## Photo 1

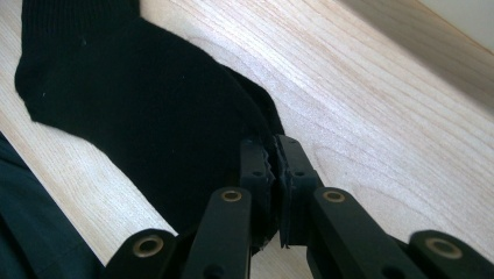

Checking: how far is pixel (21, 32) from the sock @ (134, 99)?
10.5 centimeters

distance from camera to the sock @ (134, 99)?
14.1 centimeters

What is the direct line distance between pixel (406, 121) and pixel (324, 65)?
5.0 centimeters

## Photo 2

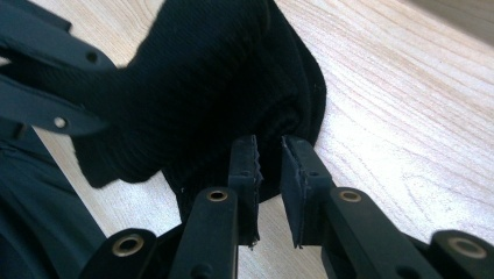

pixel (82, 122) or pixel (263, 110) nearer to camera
pixel (82, 122)

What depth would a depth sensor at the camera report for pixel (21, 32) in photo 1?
16.8 centimeters

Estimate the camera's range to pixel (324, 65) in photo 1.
13.7 centimeters

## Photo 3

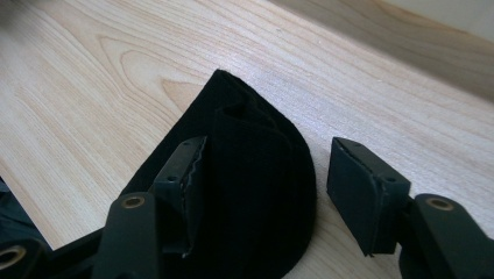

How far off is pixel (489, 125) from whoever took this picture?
10.5 centimeters

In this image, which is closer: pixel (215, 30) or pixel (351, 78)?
pixel (351, 78)

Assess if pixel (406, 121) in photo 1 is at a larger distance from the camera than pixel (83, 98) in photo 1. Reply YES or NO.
NO

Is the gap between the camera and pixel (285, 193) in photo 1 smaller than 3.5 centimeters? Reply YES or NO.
NO

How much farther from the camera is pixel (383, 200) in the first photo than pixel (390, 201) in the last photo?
5.7 centimeters

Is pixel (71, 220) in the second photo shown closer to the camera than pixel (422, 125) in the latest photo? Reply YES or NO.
NO

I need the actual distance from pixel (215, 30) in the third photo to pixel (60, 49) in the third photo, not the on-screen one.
13.1 centimeters

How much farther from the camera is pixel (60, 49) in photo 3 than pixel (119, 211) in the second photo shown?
4.8 centimeters

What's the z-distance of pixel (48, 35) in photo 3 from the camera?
20.4 centimeters

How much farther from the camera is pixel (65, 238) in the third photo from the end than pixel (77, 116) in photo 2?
14.3 centimeters

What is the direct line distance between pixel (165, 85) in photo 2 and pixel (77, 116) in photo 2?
2.5 centimeters

